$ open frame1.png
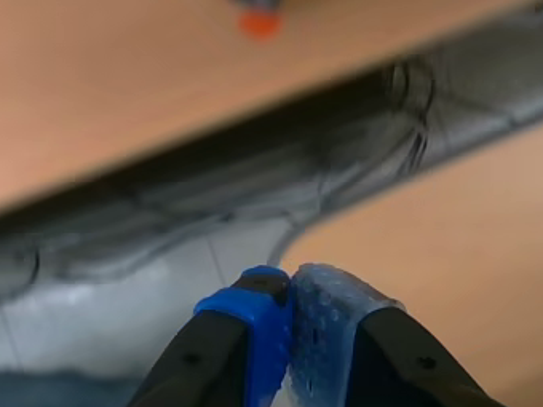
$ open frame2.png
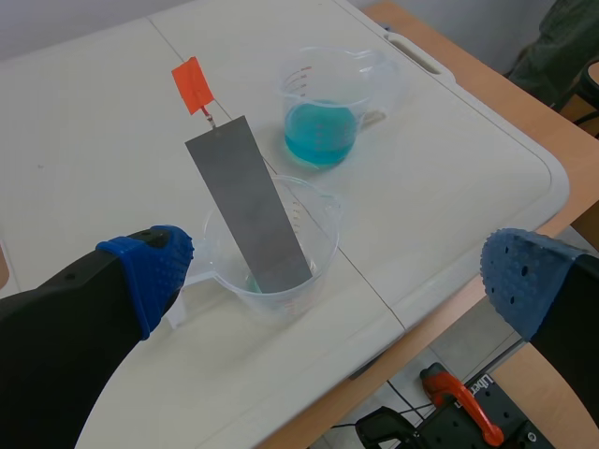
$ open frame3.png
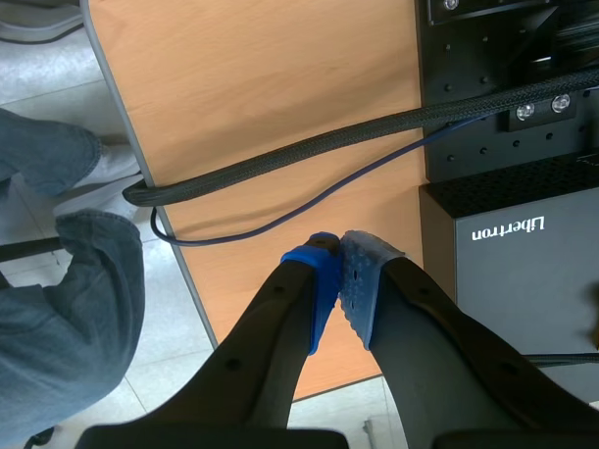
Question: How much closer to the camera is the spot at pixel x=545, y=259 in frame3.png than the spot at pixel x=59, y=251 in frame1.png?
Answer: 33.3 in

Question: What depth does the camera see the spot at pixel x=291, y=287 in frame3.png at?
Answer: 3.8 in

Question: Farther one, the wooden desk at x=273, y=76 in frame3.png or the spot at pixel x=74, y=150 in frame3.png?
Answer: the spot at pixel x=74, y=150 in frame3.png

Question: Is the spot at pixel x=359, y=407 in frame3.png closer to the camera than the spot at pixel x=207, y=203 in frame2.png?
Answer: no

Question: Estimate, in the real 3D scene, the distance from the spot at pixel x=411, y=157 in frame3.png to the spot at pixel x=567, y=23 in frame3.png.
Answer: 5.8 in

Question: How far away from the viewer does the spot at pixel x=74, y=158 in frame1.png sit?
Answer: 16.8 in

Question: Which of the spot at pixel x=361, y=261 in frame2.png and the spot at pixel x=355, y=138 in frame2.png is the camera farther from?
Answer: the spot at pixel x=355, y=138 in frame2.png

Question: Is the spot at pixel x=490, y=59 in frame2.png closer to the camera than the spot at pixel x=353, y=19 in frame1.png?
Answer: no

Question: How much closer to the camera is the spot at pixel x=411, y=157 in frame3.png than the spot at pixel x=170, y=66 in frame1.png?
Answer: 3.0 in

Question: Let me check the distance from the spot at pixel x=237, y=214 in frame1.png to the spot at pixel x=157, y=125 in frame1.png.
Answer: 27.1 in

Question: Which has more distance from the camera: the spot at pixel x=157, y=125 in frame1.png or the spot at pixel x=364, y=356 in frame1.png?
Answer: the spot at pixel x=157, y=125 in frame1.png

